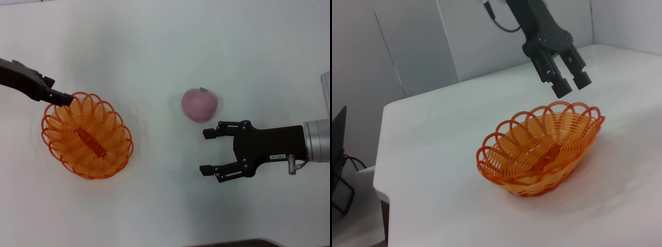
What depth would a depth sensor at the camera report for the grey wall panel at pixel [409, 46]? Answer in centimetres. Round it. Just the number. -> 111
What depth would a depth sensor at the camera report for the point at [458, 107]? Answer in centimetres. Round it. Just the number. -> 65
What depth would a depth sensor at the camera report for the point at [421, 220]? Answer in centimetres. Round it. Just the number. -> 34
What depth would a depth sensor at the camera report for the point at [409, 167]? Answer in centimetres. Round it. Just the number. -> 45
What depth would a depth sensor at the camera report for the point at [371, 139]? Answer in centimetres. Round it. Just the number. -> 123
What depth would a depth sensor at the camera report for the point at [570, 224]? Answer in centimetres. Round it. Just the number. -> 29
